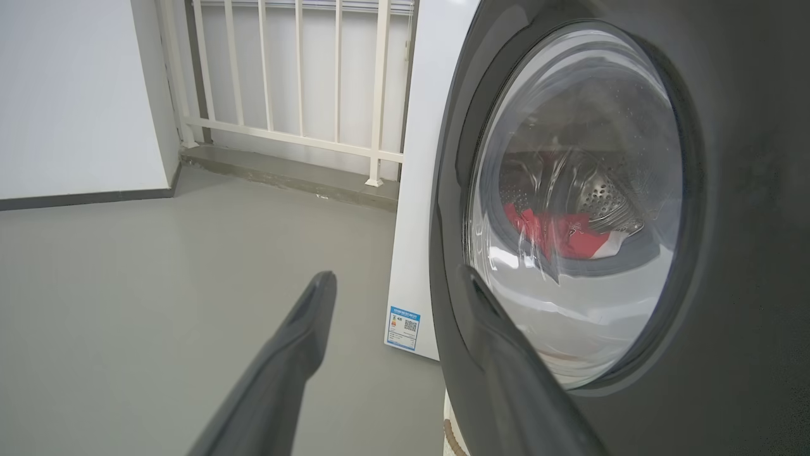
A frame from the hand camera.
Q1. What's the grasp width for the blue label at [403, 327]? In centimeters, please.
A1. 6.2 centimeters.

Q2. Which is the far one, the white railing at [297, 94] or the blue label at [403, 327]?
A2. The white railing.

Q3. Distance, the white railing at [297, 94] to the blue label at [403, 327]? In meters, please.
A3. 0.982 meters.

